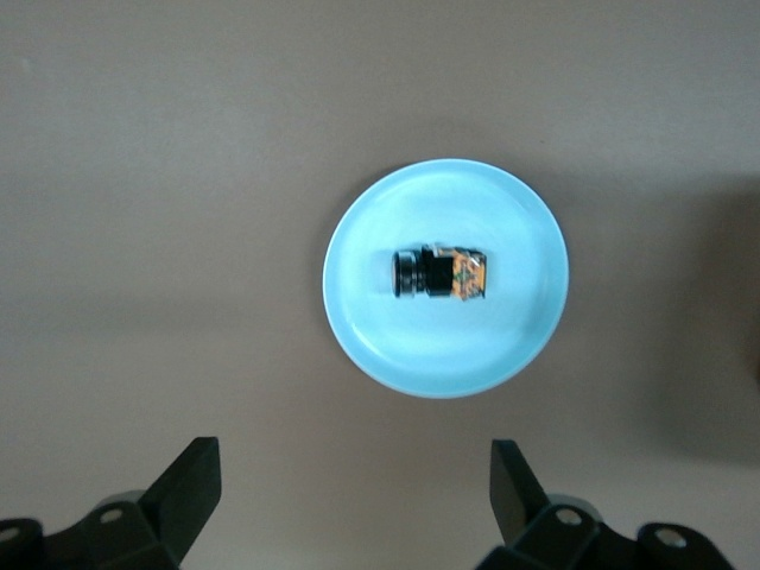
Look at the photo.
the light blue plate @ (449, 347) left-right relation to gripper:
right
